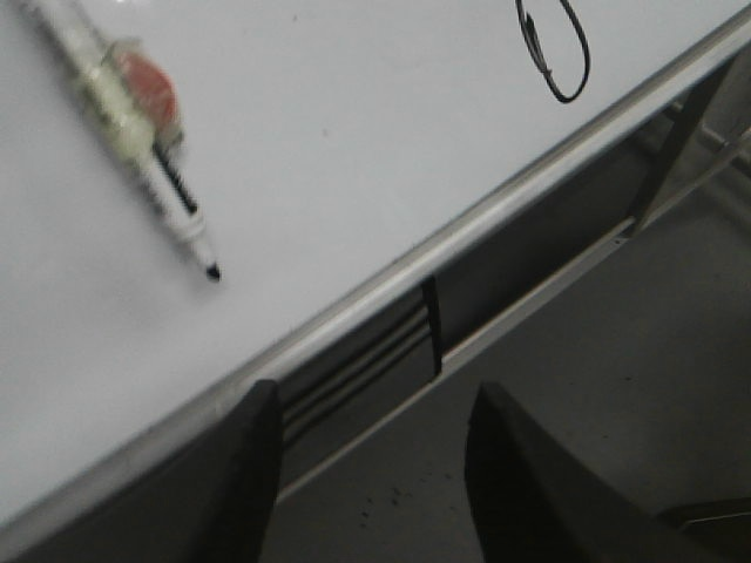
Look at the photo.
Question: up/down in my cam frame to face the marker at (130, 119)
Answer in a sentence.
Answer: That's a move up.

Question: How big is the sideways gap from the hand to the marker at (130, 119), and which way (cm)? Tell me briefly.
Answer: Just about 8.0 centimetres left.

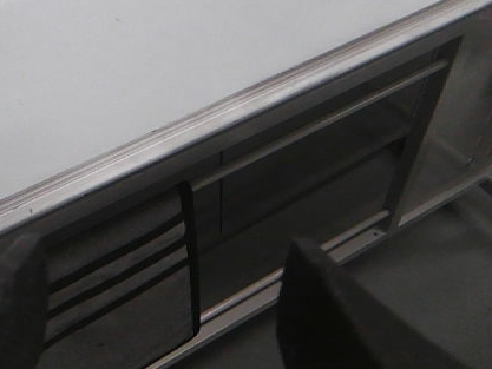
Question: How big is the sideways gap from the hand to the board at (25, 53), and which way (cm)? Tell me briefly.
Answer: Just about 7.7 centimetres left.

